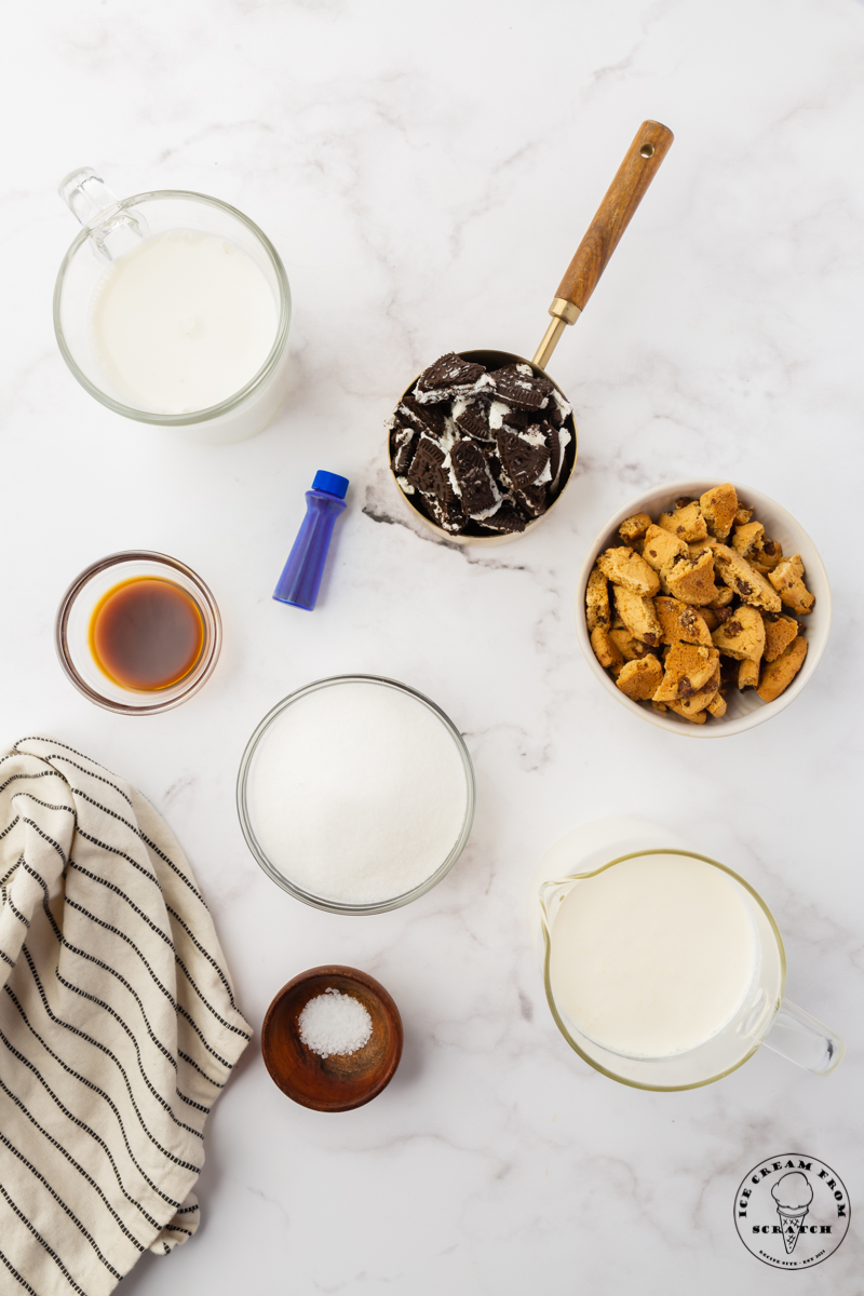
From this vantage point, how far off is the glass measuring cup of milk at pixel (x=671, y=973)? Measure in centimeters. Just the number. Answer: 41.8
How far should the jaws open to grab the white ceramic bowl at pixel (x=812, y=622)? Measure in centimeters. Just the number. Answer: 11.5
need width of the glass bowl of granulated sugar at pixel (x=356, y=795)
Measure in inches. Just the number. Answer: 4.3
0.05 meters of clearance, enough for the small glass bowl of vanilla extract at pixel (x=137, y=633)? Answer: no
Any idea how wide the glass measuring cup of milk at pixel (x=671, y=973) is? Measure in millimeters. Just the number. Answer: 100
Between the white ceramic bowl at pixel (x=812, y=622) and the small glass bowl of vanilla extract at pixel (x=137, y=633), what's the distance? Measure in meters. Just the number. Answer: 0.316
